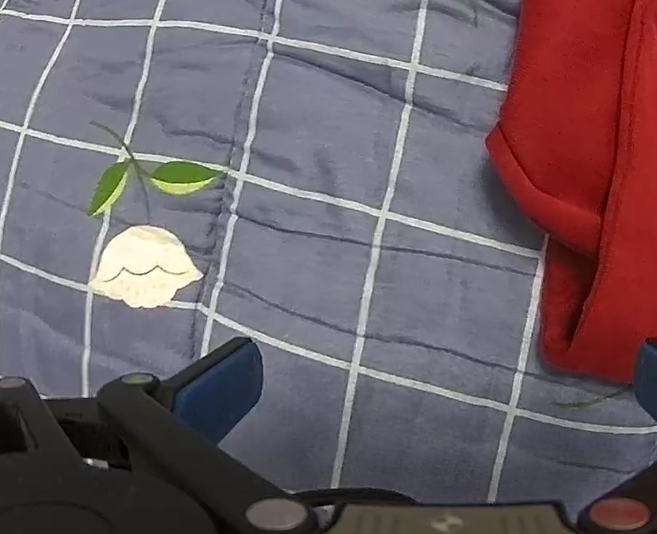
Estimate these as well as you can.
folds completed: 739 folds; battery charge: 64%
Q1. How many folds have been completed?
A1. 739 folds

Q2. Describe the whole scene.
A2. A grayish-blue quilted cover with a white grid pattern fills most of the view, decorated with a cream flower and green leaves. A folded red fabric item lies on the right side. Dark gripper parts with blue pads are visible along the bottom.

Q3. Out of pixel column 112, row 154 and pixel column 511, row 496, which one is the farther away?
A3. pixel column 112, row 154

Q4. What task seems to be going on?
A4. Possibly picking up or folding red fabric.

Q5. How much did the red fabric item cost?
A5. The photo can't show that.

